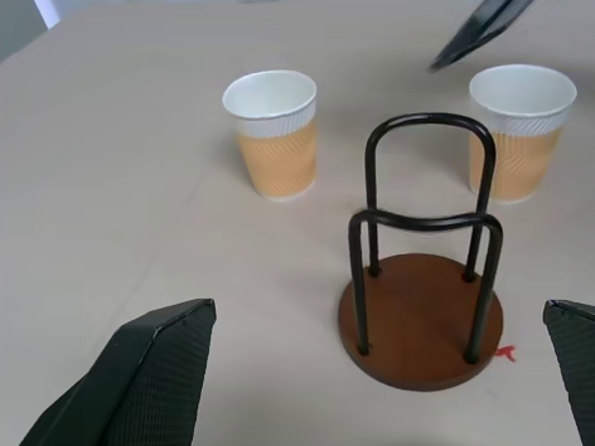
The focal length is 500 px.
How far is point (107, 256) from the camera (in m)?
0.409
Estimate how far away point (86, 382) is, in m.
0.067
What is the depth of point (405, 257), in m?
0.363
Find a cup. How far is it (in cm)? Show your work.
Position in the image: (271, 103)
Endpoints: (269, 71), (269, 198)
Size in pixels = 198 - 71 = 127 px
Real size ≈ 10.5 cm
Distance from the camera = focal length · real size / size in pixels = 500 · 10.5 / 127 = 41.3 cm
